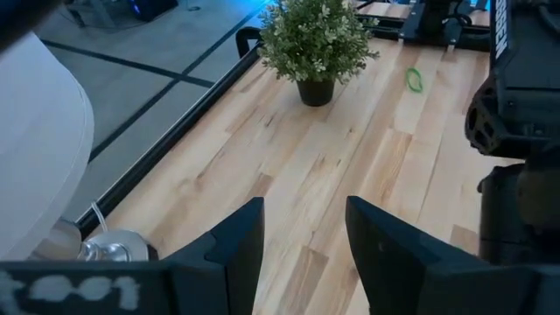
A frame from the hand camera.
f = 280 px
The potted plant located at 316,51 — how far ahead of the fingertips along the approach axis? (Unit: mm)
Roughly 366 millimetres.
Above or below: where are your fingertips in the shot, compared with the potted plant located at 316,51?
Below.
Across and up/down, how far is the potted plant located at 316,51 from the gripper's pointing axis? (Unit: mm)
Right 41 millimetres, then up 65 millimetres.
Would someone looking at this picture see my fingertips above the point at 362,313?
Yes.
